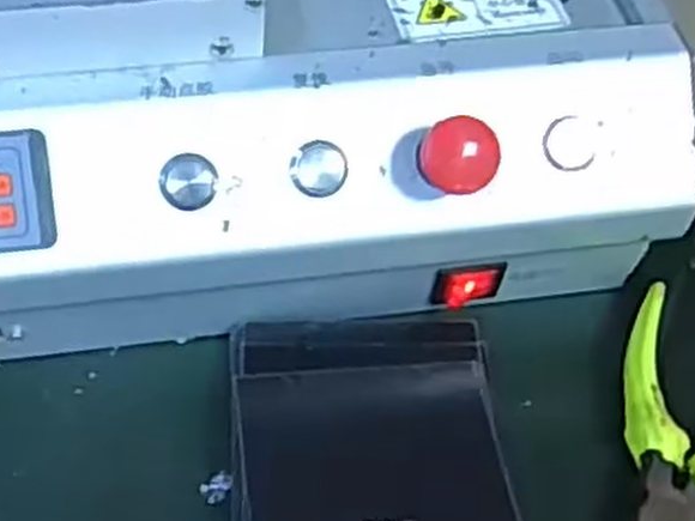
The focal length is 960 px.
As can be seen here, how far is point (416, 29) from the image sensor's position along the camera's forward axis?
38.7cm

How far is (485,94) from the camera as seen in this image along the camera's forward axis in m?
0.374

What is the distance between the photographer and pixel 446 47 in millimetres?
381

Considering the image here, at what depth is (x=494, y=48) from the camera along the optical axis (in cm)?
38.3

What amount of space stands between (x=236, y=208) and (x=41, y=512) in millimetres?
148

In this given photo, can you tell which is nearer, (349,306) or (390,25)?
(390,25)

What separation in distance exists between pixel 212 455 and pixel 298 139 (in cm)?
13.4

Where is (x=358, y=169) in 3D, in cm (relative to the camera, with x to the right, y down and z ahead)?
(0.4, -3.4, 36.7)

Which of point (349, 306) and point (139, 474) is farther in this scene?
point (349, 306)

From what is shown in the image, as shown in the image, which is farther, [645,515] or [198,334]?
[198,334]

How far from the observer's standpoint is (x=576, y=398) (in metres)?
0.431

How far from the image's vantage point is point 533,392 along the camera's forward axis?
1.417ft

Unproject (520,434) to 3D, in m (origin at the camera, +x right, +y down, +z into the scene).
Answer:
(0.074, 0.075, 0.421)

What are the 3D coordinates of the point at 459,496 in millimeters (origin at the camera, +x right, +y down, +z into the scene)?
(43, 90, 370)

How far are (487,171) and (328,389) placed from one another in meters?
0.110

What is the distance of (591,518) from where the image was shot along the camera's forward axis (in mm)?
394

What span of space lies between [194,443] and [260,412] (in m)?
0.032

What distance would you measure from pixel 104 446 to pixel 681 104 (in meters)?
0.270

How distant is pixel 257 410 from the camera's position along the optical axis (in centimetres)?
38.7

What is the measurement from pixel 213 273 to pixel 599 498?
0.183 metres

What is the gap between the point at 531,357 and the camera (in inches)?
17.48
